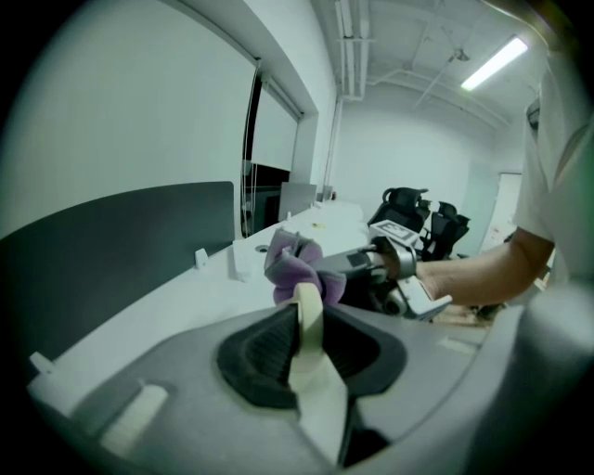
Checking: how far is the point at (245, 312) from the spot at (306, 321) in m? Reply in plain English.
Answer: I get 0.256 m.
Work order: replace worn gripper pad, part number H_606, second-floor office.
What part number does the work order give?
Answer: H_606
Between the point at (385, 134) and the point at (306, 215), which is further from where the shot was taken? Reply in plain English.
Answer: It would be the point at (385, 134).
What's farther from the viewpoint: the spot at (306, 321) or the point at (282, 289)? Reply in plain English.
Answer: Looks like the point at (282, 289).
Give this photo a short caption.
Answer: Gripper holding a soft purple item in a white office
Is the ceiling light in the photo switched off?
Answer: No, it's on
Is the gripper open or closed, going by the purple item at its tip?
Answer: Closed on the purple item
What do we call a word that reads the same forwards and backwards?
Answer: A palindrome
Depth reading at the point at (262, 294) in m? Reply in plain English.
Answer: The depth is 0.341 m.
